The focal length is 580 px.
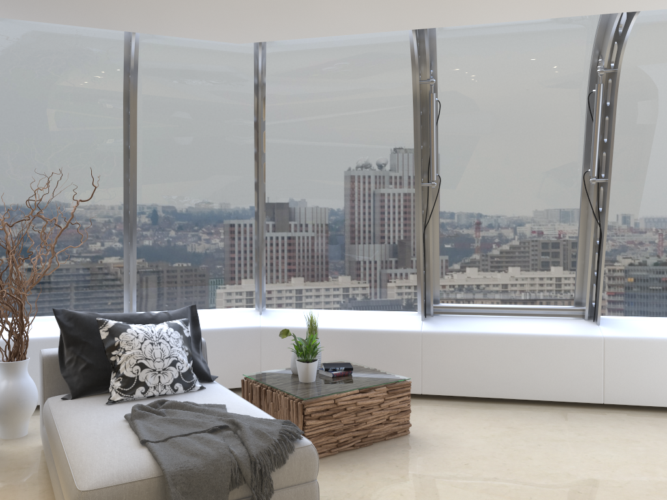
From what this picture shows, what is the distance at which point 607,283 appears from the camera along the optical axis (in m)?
5.31

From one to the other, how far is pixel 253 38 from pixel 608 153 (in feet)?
9.76

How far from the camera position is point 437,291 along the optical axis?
5629 millimetres

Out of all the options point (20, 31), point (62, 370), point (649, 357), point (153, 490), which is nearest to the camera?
point (153, 490)

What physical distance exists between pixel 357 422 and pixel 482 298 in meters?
2.16

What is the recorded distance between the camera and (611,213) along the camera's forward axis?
512 centimetres

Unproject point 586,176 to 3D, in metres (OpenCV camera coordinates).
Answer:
(2.21, -0.64, 5.04)

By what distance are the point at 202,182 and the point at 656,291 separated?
4312mm

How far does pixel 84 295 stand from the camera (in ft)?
18.0

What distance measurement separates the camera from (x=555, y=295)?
5.44 m

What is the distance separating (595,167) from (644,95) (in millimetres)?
743

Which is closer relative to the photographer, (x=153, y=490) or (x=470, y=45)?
(x=153, y=490)

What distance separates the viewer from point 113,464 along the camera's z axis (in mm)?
2612

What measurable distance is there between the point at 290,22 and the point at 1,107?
8.74 ft

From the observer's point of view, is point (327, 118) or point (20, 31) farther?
point (327, 118)

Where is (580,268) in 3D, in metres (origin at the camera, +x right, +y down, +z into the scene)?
(2.26, 0.17, 5.28)

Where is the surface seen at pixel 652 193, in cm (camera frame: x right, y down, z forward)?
(276, -49, 501)

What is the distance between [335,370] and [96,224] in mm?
2646

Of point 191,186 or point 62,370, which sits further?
point 191,186

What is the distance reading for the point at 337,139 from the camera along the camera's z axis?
5.42 metres

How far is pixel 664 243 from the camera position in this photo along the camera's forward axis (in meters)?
5.11

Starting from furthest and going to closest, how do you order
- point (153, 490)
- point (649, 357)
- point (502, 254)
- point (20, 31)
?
point (502, 254)
point (649, 357)
point (20, 31)
point (153, 490)

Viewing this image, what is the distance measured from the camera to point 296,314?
5.77 m
